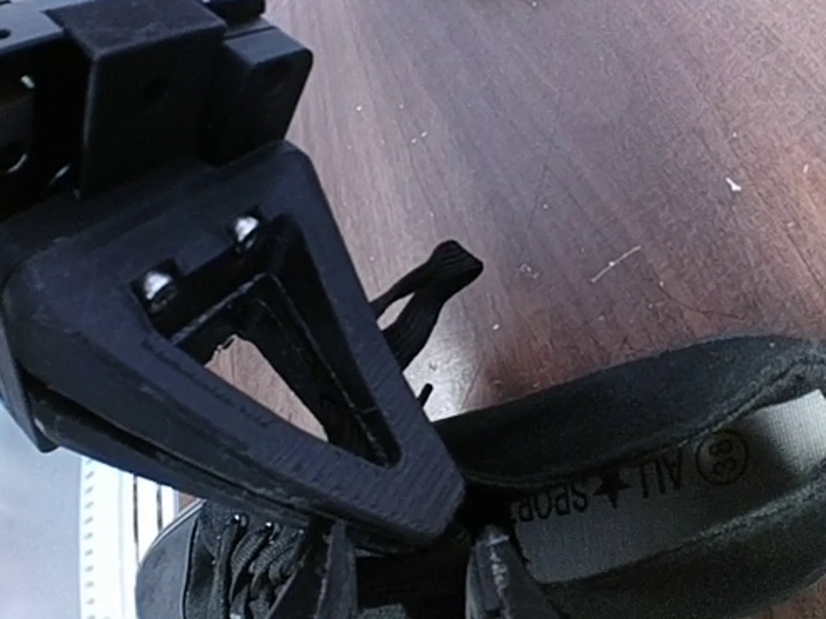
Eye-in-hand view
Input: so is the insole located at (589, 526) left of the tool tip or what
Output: No
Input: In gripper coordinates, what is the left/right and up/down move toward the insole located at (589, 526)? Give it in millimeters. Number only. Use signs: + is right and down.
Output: (44, 24)
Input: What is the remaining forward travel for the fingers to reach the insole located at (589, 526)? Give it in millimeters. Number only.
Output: 22
